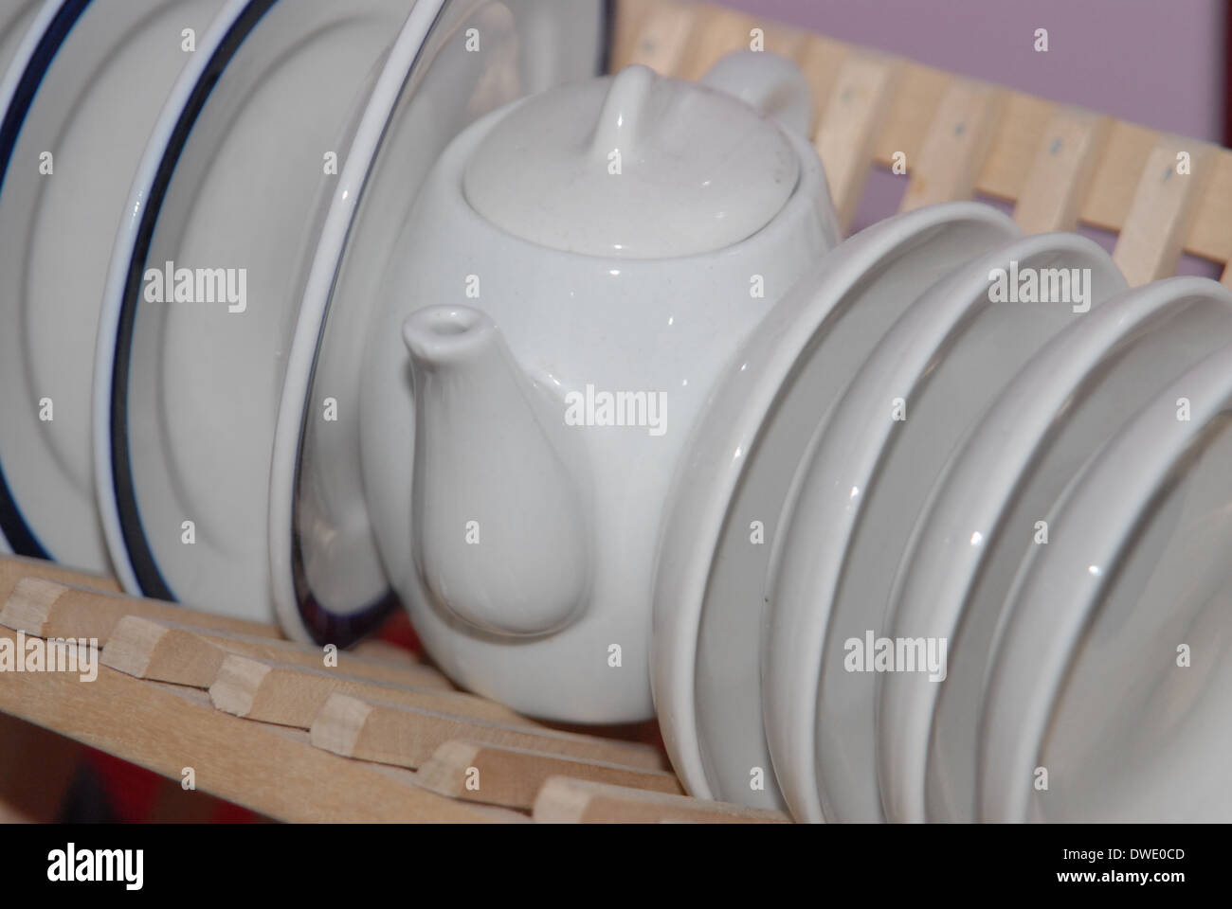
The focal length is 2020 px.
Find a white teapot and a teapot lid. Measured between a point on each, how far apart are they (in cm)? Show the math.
White teapot: pixel (573, 363), depth ≈ 42.6 cm
Teapot lid: pixel (633, 169), depth ≈ 44.0 cm
Difference across the image ≈ 4.5 cm
Depth difference = 44.0 - 42.6 = 1.4 cm
Total distance = sqrt(difference across the image^2 + depth difference^2) = sqrt(4.5^2 + 1.4^2) = 4.7 cm
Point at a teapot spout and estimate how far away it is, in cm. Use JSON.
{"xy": [492, 480], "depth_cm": 41.0}
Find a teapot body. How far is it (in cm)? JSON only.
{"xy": [598, 398], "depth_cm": 42.7}
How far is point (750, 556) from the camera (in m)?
0.435
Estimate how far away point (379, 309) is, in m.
0.457
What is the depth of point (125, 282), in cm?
44.6
